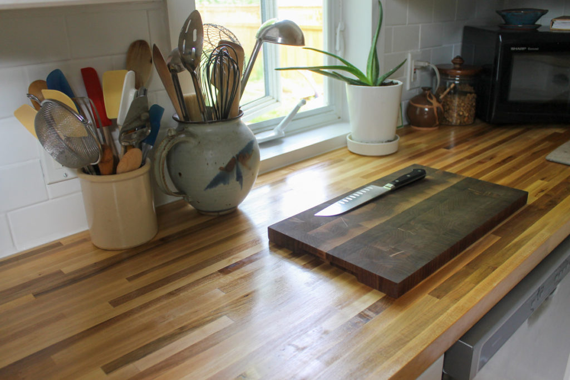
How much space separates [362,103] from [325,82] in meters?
0.30

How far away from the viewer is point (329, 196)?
1.08 m

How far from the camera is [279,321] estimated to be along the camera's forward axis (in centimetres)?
68

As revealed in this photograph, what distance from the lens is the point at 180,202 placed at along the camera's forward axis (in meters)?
1.10

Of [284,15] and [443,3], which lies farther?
[443,3]

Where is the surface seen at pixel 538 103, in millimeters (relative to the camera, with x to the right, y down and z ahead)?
(800, -272, 1510)

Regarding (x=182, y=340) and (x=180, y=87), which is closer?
(x=182, y=340)

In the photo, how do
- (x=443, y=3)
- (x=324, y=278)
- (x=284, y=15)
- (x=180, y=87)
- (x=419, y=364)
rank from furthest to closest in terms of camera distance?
1. (x=443, y=3)
2. (x=284, y=15)
3. (x=180, y=87)
4. (x=324, y=278)
5. (x=419, y=364)

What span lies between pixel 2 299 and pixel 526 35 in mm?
1494

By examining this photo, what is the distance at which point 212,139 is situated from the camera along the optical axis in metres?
0.91

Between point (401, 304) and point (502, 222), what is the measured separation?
1.18 feet

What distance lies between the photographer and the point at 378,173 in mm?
1219

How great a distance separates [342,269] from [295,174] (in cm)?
47

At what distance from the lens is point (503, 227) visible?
3.01ft

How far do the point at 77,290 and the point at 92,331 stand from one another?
124 mm

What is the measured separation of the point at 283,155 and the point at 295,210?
305mm

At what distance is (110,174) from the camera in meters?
0.84

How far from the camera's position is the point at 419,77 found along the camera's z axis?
173 centimetres

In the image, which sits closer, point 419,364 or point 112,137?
point 419,364

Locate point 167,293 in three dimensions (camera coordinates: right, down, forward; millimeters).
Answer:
(-185, 163, 754)

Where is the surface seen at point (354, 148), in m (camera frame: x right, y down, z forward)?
(0.20, -0.12, 1.38)

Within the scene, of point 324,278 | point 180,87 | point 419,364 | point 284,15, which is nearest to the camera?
point 419,364

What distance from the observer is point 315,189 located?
44.4 inches
